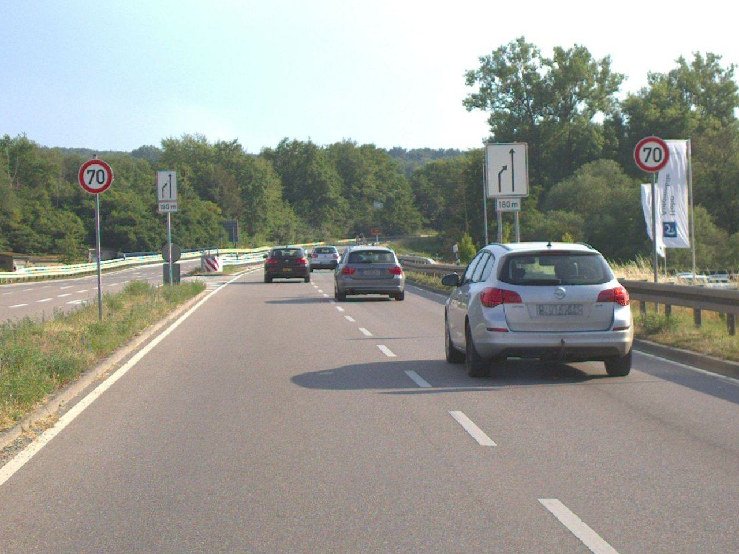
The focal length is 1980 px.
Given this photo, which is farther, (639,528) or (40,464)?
(40,464)

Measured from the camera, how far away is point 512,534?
34.3ft

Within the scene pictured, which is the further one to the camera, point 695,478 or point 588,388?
point 588,388

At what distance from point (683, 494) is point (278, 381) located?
1020 cm

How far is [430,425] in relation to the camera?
16706mm

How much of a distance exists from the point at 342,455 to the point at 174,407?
4.28m

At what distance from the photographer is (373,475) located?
1308 centimetres

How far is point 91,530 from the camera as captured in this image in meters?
10.4

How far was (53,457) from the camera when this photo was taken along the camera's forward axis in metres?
14.0

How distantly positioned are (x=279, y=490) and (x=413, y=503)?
1046 mm

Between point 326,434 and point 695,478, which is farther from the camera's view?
point 326,434

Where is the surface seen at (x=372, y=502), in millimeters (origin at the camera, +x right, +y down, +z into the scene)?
(17, 1339, 11835)

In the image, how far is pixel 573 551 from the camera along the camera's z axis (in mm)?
9901

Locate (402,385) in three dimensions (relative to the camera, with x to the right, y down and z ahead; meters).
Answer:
(0.35, 1.15, 21.10)

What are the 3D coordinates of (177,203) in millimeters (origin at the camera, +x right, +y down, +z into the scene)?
(-5752, -2181, 59144)

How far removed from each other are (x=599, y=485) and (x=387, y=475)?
4.67ft

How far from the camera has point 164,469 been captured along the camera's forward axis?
13365 mm

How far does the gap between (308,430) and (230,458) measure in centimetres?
204

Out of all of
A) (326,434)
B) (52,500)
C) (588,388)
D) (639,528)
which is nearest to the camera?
(639,528)

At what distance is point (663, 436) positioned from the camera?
51.2 feet

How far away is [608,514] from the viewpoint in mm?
11275

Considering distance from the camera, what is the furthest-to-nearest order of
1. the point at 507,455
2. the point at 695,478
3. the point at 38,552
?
the point at 507,455
the point at 695,478
the point at 38,552

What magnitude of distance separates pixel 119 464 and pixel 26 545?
370 centimetres
